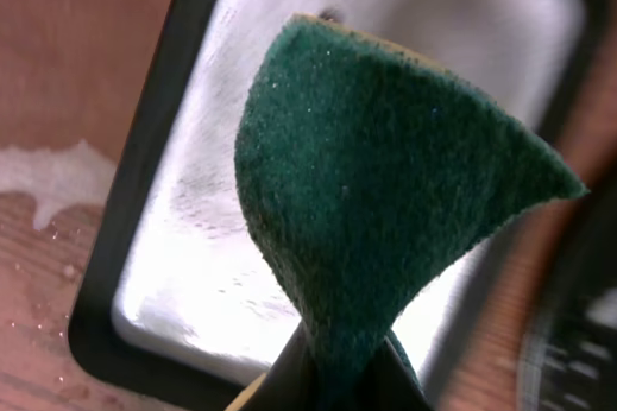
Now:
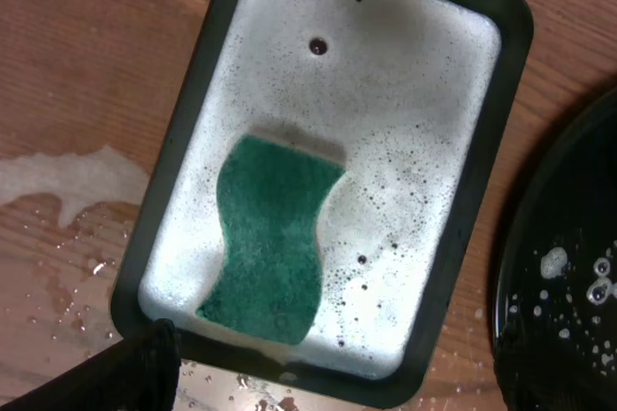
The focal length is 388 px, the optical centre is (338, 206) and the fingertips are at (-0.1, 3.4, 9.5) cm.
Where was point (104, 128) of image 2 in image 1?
[80, 122]
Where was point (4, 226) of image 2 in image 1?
out of view
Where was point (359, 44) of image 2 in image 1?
[386, 16]
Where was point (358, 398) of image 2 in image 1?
out of view
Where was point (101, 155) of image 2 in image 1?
[77, 152]
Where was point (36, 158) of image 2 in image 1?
[9, 153]
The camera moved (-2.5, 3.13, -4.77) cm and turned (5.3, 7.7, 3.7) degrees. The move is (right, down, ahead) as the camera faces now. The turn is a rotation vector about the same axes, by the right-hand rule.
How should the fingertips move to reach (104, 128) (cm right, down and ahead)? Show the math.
Same point in image 1: (80, 122)
Lens distortion: small
Corrected for the turn = (80, 122) rotated by (-5.3, -7.7, -3.7) degrees = (-3, 172)
Parallax in x = -3 - 104 = -107 px
Pixels from centre = -3 - 338 = -341 px
Depth = (focal length · move right - pixels from centre · move ahead) / parallax = (388 · (-2.5) - (-341) · (-4.77)) / (-107) = (-970 - 1626.57) / (-107) = -2596.57 / (-107) = 24.3 cm
Right of the camera = (x - centre x) · depth / focal length = (104 - 338) · 24.3 / 388 = -14.7 cm
Down from the camera = (y - centre y) · depth / focal length = (128 - 206) · 24.3 / 388 = -4.9 cm
Offset = (right, down, depth) - fingertips = (-14.7, -4.9, 24.3) - (-0.1, 3.4, 9.5) = (-14.6, -8.3, 14.8) cm
If I closed now, would that point be between the fingertips? no
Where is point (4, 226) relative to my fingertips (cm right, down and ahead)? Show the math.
Same point in image 1: out of view, so can't triangulate
Depth by eye ≈ 23.5 cm
Right of the camera ≈ -20.6 cm
Down from the camera ≈ 1.2 cm
Offset = (right, down, depth) - fingertips = (-20.6, 1.2, 23.5) - (-0.1, 3.4, 9.5) = (-20.5, -2.2, 14.0) cm
If I closed now, would that point be between the fingertips? no
